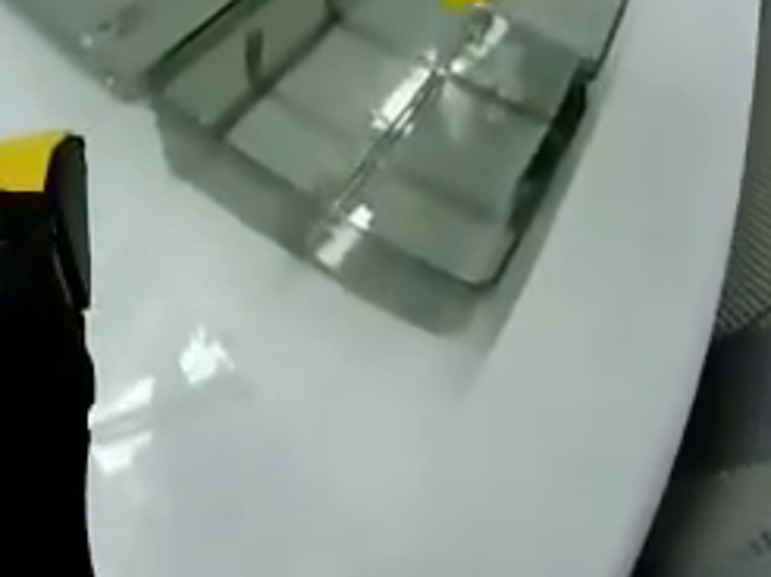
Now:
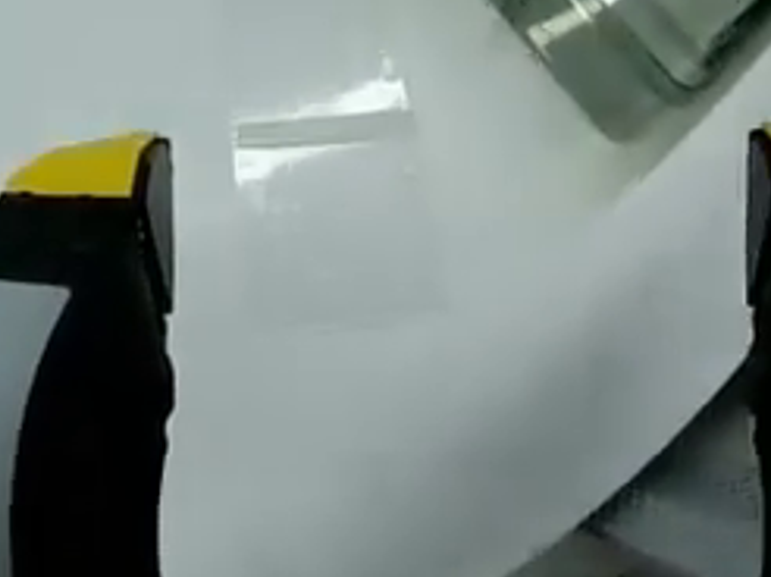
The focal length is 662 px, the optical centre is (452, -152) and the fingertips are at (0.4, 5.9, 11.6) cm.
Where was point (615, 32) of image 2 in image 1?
[386, 256]
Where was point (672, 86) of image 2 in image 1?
[467, 286]
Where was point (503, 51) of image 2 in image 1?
[301, 282]
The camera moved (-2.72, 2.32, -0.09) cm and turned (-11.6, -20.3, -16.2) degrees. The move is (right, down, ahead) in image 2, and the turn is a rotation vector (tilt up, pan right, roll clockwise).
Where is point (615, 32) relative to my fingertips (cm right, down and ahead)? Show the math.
Match in image 1: (386, 256)
Lens distortion: too large to triangulate
Estimated depth ≈ 16.3 cm
Right of the camera ≈ 4.2 cm
Down from the camera ≈ 4.8 cm
From the fingertips = (right, down, depth) - fingertips = (4.2, 4.8, 16.3) - (0.4, 5.9, 11.6) = (3.8, -1.1, 4.7) cm
Would closing now pinch that exact spot? no
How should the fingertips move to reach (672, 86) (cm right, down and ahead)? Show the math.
Match in image 1: (467, 286)
Lens distortion: too large to triangulate
Estimated depth ≈ 15.2 cm
Right of the camera ≈ 5.5 cm
Down from the camera ≈ 6.0 cm
From the fingertips = (right, down, depth) - fingertips = (5.5, 6.0, 15.2) - (0.4, 5.9, 11.6) = (5.1, 0.1, 3.6) cm
Would closing now pinch that exact spot? no
